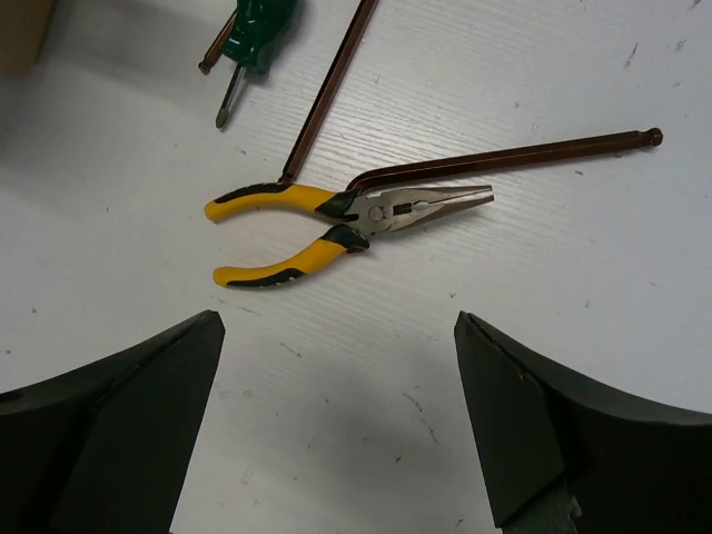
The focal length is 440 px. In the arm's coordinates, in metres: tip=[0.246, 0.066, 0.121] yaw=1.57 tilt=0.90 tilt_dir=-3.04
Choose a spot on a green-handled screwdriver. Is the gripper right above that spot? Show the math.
Green-handled screwdriver: pixel (263, 21)
Spot straight below the gripper: (370, 302)
Gap right in the image ≈ -0.058 m
Gap up in the image ≈ 0.156 m
Image right, in the arm's axes = (cos(yaw), sin(yaw)) = (cos(1.57), sin(1.57)) = (0.001, 1.000)
Image up, in the arm's axes = (-sin(yaw), cos(yaw)) = (-1.000, 0.001)
Move = gap right · image right + gap up · image up = -0.058 · (0.001, 1.000) + 0.156 · (-1.000, 0.001) = (-0.156, -0.058) m
Target = tip + move = (0.246, 0.066) + (-0.156, -0.058) = (0.090, 0.008) m
Distance to move = √((-0.156)² + (-0.058)²) = 0.166 m
Lined up (within 0.02 m)? 0.166 ≥ 0.02, so no
